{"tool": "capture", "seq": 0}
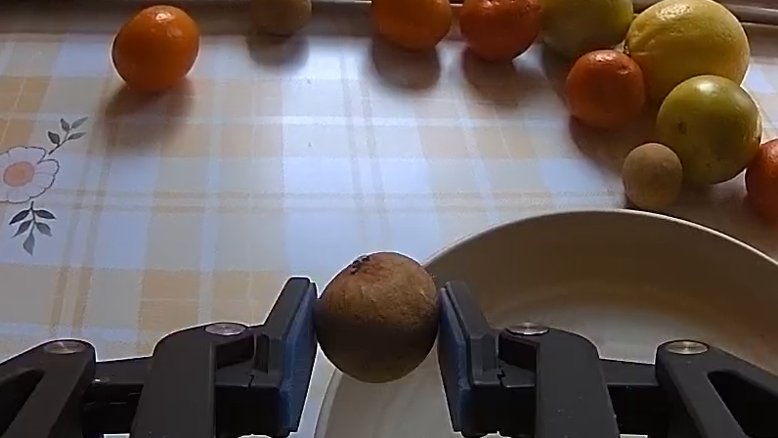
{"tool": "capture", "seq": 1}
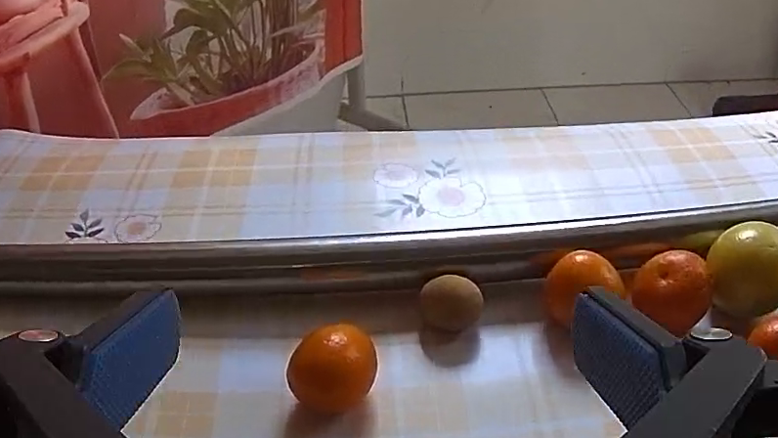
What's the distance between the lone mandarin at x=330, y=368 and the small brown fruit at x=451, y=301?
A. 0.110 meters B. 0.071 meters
B

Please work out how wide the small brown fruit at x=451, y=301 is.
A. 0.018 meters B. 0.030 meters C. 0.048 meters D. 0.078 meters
B

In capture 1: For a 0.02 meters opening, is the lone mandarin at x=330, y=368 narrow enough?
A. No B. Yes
A

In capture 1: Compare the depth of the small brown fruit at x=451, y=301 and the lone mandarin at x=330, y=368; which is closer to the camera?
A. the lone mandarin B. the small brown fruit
A

